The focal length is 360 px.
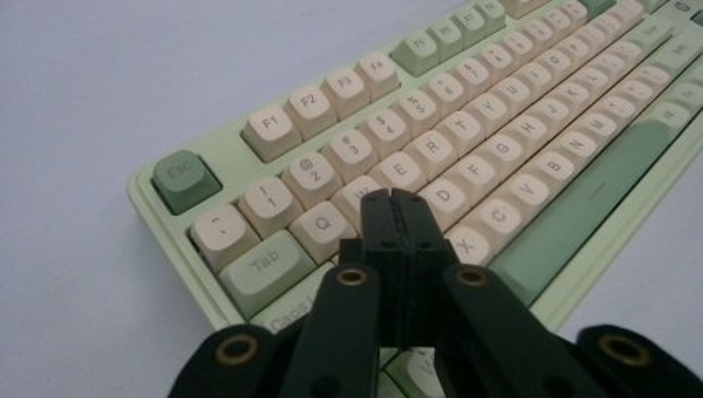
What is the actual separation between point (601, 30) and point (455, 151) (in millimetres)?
137

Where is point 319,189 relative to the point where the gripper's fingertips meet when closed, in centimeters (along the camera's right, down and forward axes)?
(-2.2, -1.0, 1.9)

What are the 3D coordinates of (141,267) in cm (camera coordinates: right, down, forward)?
(-8.5, 2.8, 14.6)

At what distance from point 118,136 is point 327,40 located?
5.40 inches

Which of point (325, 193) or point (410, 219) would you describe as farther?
point (325, 193)

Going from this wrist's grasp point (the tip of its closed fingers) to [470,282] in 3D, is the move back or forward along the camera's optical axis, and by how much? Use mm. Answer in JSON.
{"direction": "back", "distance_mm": 44}

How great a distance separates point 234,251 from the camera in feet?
0.387

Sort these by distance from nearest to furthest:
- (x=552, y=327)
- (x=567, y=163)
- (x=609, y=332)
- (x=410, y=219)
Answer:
(x=609, y=332) < (x=410, y=219) < (x=552, y=327) < (x=567, y=163)

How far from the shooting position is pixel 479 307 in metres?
0.061

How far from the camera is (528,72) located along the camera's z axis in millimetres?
177

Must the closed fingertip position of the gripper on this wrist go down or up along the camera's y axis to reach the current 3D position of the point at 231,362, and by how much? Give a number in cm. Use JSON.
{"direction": "down", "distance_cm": 1.9}

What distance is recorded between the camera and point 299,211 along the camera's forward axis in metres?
0.131

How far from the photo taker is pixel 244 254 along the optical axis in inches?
4.59

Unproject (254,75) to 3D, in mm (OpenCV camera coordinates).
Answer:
(-57, -73, 214)

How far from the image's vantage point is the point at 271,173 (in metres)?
0.139

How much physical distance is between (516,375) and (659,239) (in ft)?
0.549

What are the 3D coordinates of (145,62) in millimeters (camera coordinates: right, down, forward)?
(-124, -83, 216)

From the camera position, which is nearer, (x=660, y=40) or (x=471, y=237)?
(x=471, y=237)

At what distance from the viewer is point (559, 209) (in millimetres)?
137

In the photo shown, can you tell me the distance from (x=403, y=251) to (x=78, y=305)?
0.134 metres

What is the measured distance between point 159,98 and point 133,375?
0.143m

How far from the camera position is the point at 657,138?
0.524ft

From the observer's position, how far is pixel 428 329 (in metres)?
0.077

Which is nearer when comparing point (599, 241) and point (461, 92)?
point (599, 241)

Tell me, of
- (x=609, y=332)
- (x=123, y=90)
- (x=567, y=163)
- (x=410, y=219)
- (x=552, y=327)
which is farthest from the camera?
(x=123, y=90)

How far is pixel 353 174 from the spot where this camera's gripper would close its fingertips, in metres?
0.033
